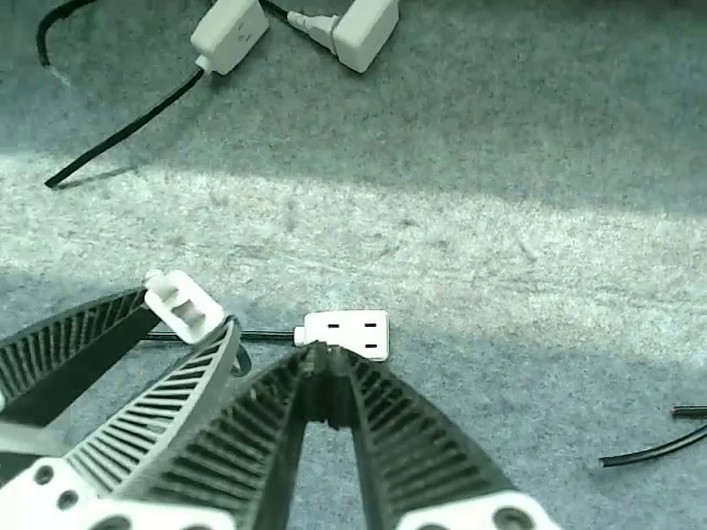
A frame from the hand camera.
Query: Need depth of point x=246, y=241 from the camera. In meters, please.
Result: 0.317m.
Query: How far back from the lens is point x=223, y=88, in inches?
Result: 13.2in.
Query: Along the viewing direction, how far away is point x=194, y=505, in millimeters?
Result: 76mm.
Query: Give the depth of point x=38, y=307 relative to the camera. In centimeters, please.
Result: 31.2cm.
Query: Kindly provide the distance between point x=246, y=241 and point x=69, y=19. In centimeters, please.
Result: 20.5cm.
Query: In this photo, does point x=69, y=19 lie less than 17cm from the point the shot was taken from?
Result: Nope.
